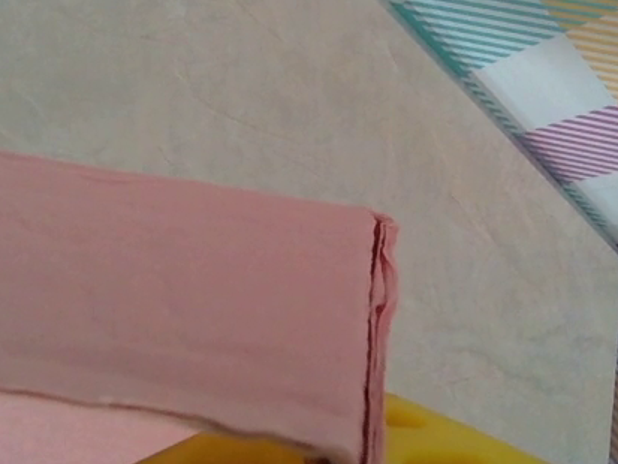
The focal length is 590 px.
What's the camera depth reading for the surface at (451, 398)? 406 millimetres
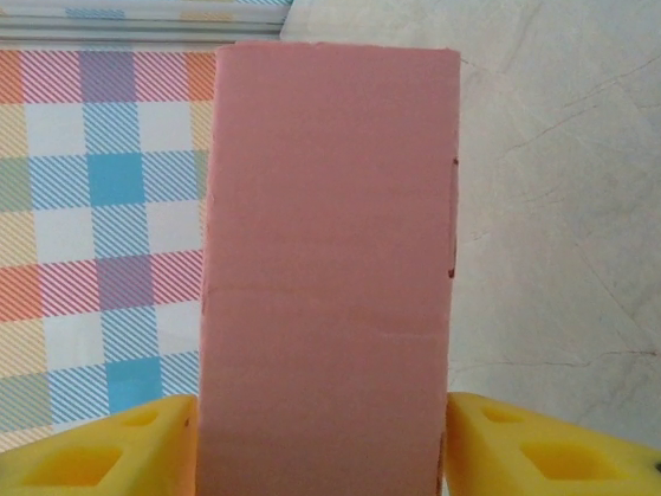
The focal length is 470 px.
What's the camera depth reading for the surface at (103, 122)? 767 millimetres
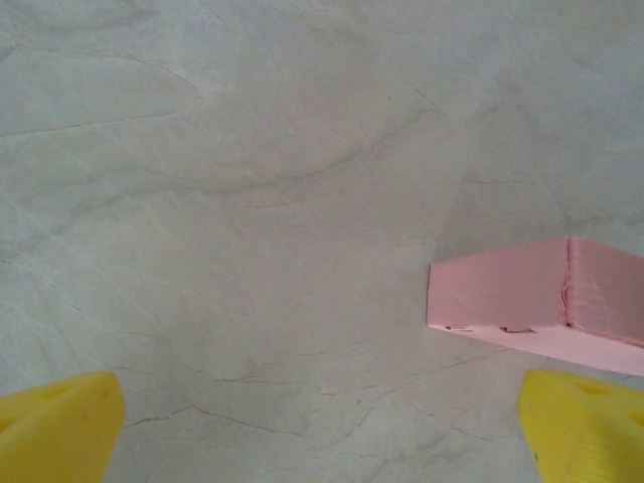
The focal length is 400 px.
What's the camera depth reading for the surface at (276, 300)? 227 millimetres
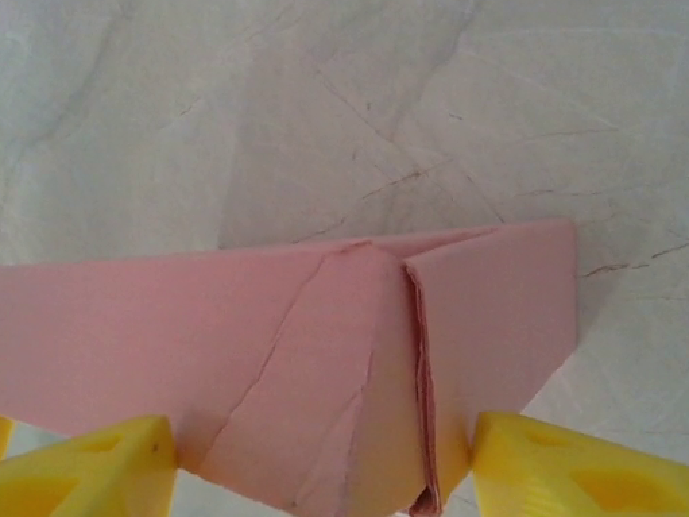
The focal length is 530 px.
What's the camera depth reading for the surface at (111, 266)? 128 millimetres
